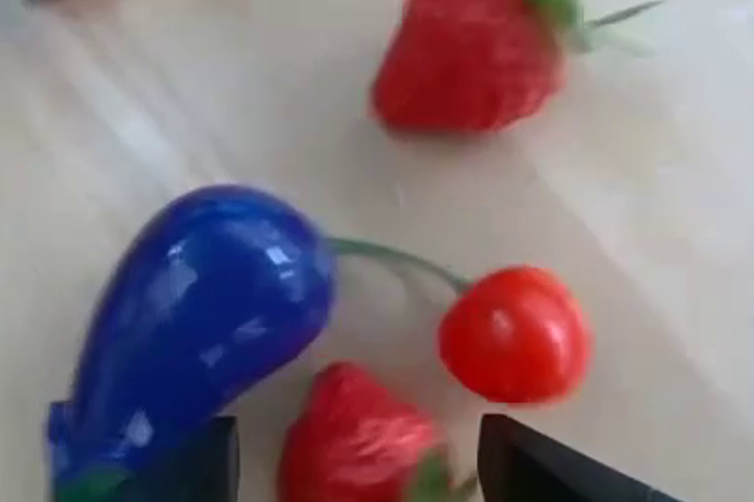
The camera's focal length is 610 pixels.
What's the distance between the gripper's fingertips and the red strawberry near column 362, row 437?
0.4 centimetres.
